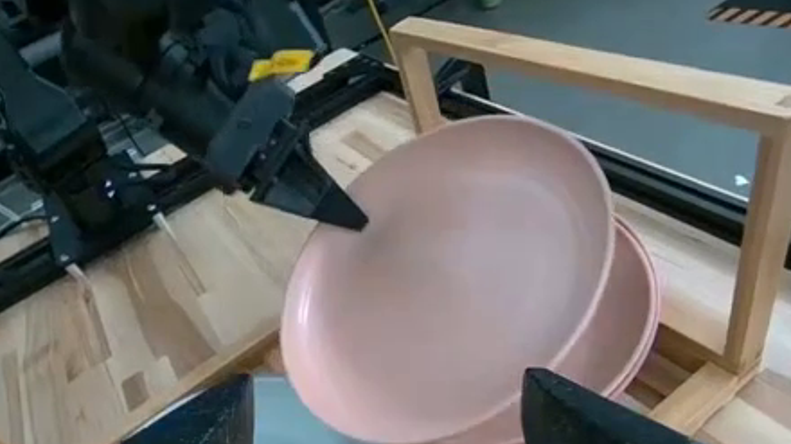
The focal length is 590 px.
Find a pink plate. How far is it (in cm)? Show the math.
Location: (441, 301)
Edge pixels: (309, 405), (586, 151)
Span in the image = √((586 - 309)² + (405 - 151)²) = 376 px
True span ≈ 19.6 cm
Distance from the camera = focal length × true span / span in the image = 590 × 19.6 / 376 = 30.8 cm
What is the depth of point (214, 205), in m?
0.651
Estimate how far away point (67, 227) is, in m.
0.666
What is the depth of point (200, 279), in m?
0.557
